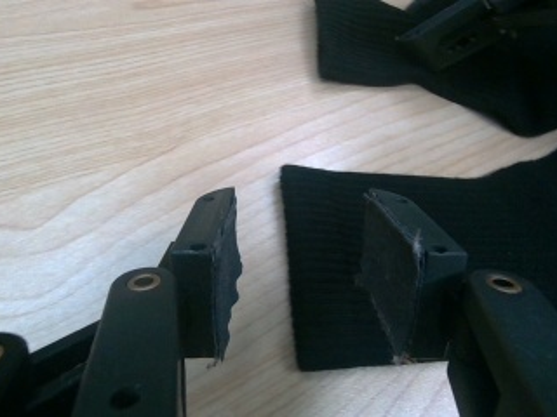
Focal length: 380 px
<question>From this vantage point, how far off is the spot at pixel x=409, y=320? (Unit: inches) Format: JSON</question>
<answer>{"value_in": 2.9}</answer>
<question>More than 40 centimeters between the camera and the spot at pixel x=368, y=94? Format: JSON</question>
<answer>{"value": false}</answer>
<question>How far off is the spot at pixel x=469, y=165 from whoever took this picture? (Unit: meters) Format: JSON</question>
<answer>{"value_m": 0.175}</answer>
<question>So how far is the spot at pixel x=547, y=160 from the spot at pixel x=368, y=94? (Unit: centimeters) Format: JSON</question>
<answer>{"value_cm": 9.1}</answer>
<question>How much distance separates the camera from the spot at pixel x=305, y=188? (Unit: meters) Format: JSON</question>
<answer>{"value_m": 0.148}</answer>
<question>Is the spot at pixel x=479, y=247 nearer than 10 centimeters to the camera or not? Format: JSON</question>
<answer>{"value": false}</answer>
